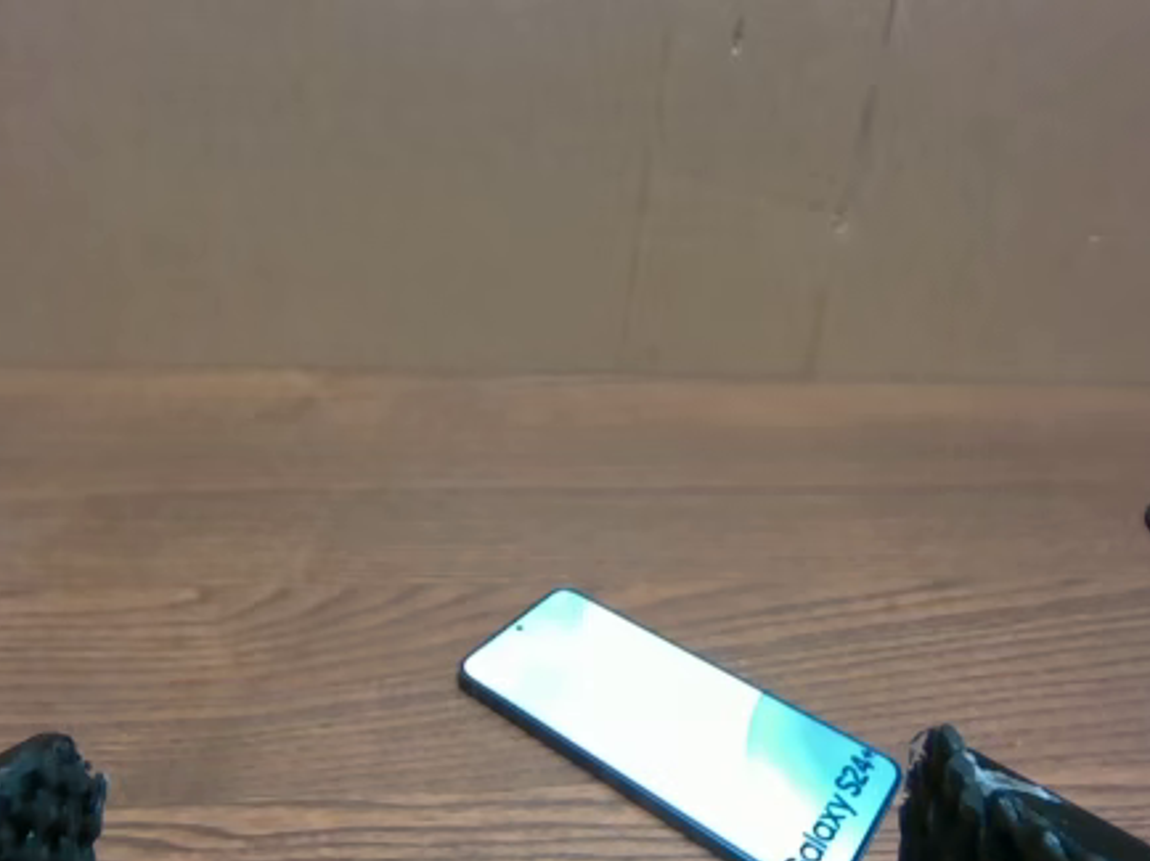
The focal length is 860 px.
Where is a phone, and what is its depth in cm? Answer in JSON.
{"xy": [753, 777], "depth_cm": 30.6}
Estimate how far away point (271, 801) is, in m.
0.297
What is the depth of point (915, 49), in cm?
55.4
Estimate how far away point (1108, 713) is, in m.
0.355
